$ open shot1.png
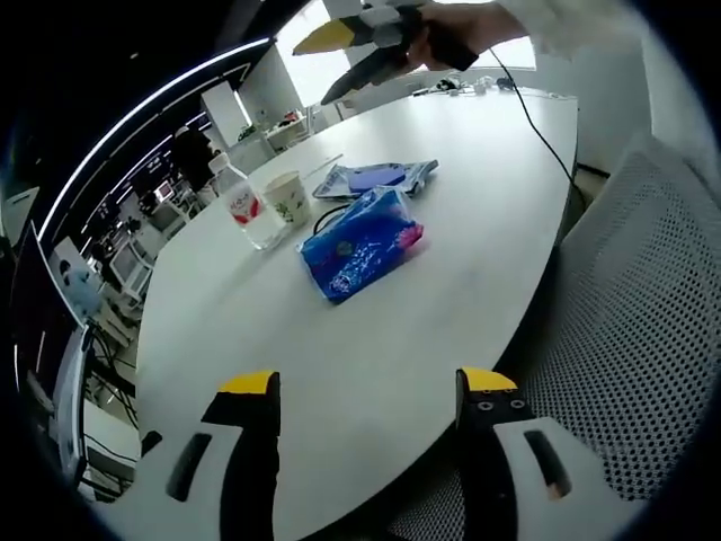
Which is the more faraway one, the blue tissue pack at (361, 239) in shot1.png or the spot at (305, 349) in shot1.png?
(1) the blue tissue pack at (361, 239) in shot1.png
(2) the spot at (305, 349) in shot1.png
1
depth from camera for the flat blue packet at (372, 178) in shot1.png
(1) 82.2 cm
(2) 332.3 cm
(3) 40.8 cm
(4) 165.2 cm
3
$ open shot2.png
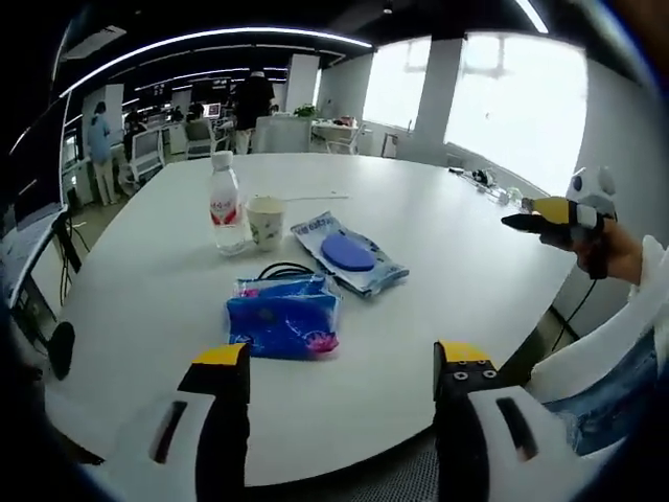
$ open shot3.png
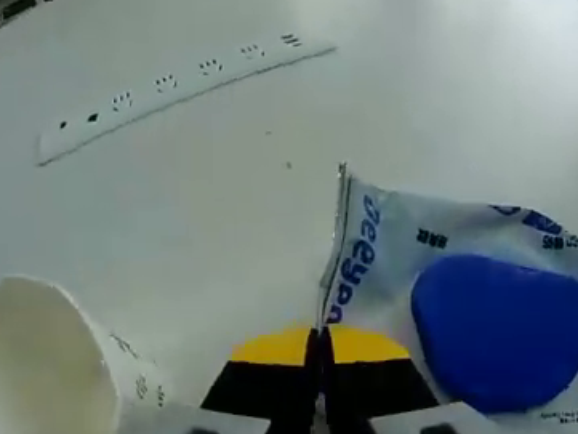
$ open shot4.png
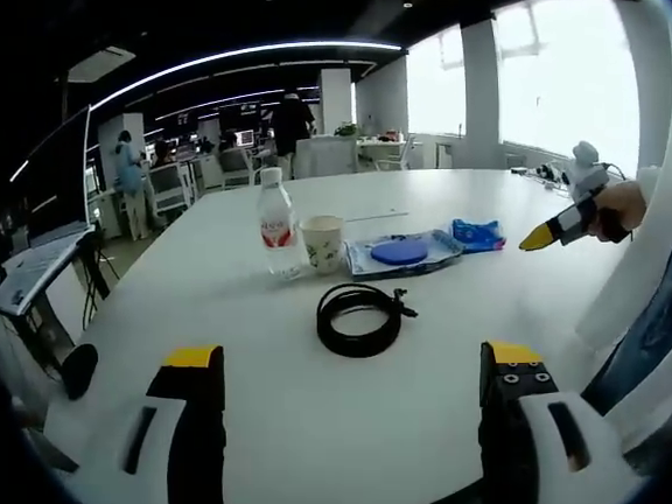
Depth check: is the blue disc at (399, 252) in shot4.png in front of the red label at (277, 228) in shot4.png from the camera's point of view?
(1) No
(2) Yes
1
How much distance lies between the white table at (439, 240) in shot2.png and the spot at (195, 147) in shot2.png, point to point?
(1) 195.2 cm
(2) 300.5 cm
2
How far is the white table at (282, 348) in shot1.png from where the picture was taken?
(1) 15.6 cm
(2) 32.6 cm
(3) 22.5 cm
3
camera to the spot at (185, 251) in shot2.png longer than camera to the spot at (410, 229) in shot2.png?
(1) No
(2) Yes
1
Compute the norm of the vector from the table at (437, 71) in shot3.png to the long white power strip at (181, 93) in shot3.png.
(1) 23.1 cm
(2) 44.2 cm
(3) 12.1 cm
1
